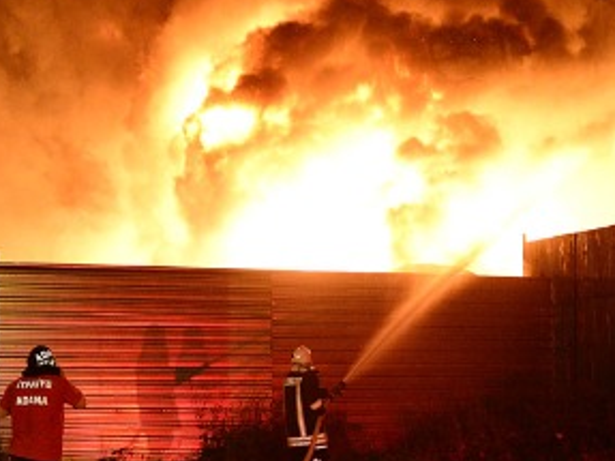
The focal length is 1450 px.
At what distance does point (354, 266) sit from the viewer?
25.8 m

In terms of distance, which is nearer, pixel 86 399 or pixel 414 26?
pixel 86 399

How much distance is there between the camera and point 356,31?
98.3ft

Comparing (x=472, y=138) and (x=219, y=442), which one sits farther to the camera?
(x=472, y=138)

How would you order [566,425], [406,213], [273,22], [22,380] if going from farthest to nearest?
[273,22] > [406,213] > [566,425] > [22,380]

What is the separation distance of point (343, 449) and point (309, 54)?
42.3 ft

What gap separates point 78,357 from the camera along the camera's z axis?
60.8 ft

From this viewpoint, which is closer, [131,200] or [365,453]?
[365,453]

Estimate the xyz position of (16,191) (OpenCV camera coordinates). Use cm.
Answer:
(-649, -87, 3260)

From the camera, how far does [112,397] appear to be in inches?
732

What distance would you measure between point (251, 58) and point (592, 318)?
1241cm

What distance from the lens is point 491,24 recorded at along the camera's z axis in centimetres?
2940

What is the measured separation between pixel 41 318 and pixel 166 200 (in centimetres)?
1221

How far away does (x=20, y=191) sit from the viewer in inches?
1283

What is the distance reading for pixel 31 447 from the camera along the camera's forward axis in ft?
33.4

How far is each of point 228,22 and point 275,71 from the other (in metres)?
3.00

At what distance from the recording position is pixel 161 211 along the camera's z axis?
30382 millimetres

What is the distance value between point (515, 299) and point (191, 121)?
10.9 meters

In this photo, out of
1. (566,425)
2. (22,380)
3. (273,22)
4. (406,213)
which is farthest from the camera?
(273,22)

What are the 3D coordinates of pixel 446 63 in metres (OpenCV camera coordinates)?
(2.80, -3.36, 29.01)

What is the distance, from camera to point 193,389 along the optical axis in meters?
18.9

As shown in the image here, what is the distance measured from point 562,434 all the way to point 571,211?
9.44 metres

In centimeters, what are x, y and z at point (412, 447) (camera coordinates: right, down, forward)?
(133, 273, 1836)
